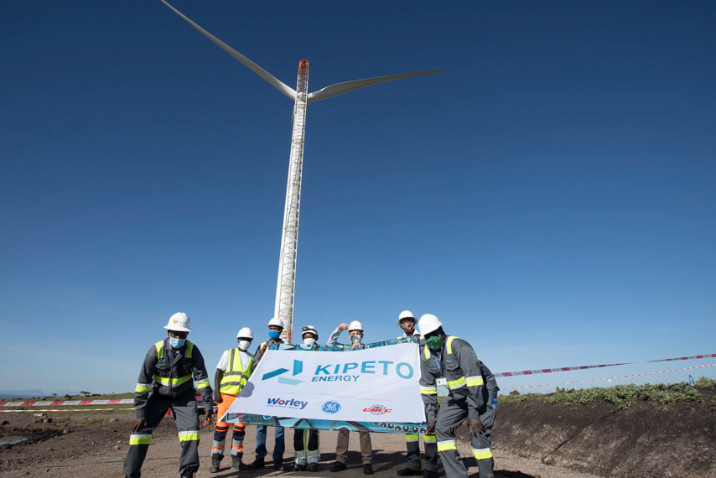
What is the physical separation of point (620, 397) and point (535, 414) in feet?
8.55

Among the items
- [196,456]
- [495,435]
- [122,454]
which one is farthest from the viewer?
[495,435]

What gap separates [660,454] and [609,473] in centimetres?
92

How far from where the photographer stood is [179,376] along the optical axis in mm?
6675

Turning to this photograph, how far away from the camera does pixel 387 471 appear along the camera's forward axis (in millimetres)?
8056

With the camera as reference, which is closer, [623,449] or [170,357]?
[170,357]

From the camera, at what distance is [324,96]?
32.5 meters

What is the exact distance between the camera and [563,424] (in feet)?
34.2

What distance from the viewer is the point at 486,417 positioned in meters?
6.46

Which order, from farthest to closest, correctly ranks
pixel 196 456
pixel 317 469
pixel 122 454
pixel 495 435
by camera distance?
pixel 495 435
pixel 122 454
pixel 317 469
pixel 196 456

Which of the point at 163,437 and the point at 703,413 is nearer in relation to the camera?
the point at 703,413

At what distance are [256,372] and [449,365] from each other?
387 centimetres

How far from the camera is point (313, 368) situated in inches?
337

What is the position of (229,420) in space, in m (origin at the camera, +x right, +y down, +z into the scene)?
(-2.33, 3.29, 7.45)

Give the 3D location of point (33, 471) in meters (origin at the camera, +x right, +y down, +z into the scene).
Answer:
(-6.23, 4.49, 7.86)

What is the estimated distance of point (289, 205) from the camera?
26.7 metres

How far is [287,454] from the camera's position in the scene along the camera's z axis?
1044 centimetres

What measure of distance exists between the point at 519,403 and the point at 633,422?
549 centimetres

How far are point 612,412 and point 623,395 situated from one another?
34.7 inches

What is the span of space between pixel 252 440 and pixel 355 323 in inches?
249

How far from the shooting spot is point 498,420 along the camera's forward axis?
13496 mm

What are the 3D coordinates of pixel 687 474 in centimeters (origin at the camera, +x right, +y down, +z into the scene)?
(519, 373, 663)

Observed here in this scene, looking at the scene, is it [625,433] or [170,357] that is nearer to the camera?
[170,357]
